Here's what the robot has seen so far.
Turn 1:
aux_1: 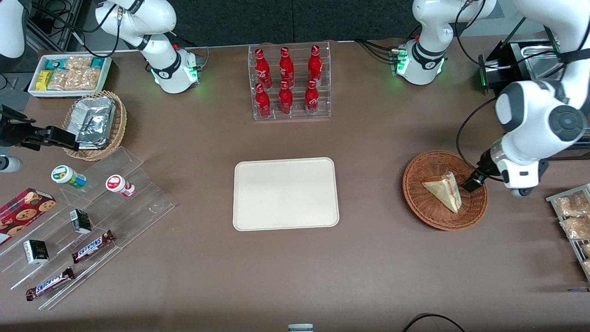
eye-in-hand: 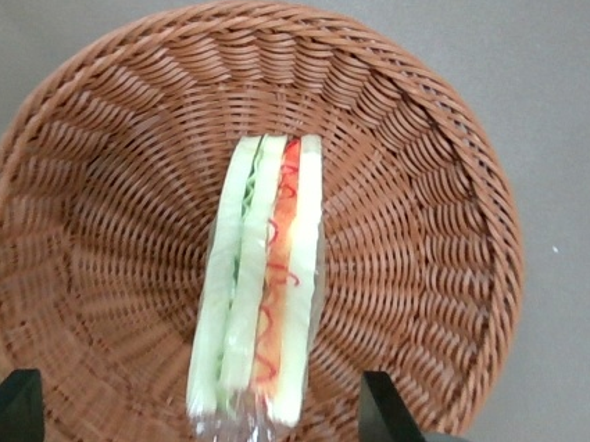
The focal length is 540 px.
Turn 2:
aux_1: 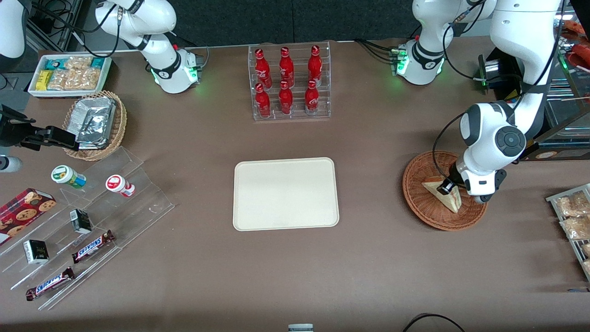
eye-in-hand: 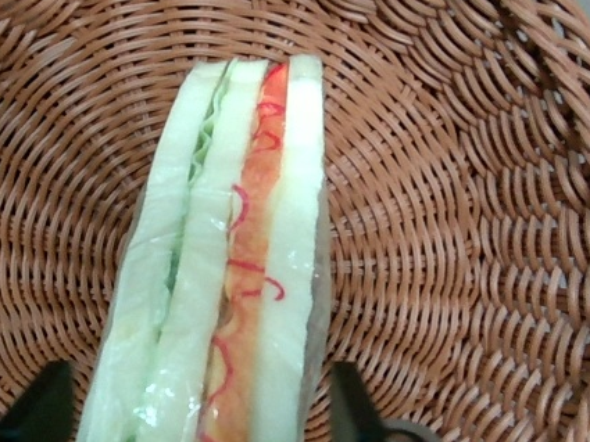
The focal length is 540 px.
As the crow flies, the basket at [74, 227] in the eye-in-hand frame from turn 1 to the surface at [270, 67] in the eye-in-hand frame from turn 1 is six inches.
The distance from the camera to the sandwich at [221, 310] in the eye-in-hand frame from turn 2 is five inches.
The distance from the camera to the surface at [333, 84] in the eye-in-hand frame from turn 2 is eight inches.
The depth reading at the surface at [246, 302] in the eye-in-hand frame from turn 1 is nine inches.
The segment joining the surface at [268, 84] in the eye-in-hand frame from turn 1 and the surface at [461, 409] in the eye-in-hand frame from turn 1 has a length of eight inches.
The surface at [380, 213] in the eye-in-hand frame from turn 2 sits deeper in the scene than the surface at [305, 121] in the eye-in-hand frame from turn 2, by two inches.
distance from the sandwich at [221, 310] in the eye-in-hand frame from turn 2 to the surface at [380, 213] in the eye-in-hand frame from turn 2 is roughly four inches
